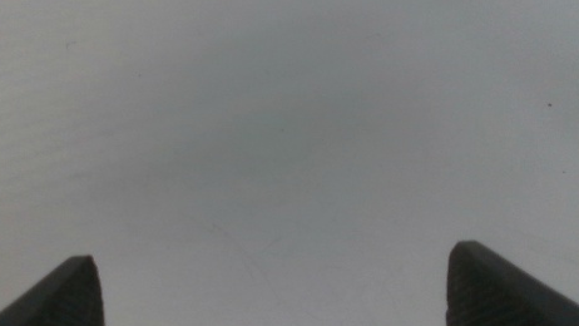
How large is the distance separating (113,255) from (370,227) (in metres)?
0.175

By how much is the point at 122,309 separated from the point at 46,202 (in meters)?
0.104

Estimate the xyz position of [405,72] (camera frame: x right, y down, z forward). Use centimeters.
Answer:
(10.1, -8.0, 50.0)

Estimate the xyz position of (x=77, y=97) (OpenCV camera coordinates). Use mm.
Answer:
(-177, -55, 465)

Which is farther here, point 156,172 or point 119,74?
point 119,74

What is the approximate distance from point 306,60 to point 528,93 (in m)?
0.188

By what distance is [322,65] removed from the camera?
502 mm

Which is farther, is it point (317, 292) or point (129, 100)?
point (129, 100)

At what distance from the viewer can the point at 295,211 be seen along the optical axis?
404 millimetres

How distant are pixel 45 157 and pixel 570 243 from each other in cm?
37.9

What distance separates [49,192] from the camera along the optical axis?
40.4cm

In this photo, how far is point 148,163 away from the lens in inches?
16.72

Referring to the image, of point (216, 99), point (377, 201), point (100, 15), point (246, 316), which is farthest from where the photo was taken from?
point (100, 15)

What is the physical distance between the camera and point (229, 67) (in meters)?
0.498

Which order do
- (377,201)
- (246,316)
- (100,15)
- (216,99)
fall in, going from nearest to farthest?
(246,316), (377,201), (216,99), (100,15)

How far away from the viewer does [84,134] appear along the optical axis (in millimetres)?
440

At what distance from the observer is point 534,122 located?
46.5 centimetres

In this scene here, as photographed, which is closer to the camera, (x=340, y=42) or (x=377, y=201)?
(x=377, y=201)

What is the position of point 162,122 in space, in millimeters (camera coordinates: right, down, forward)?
(-102, -33, 452)

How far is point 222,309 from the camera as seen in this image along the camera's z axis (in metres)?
0.355

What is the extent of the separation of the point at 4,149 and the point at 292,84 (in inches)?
9.28

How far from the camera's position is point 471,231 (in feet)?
1.309

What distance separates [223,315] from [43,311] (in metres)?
0.271
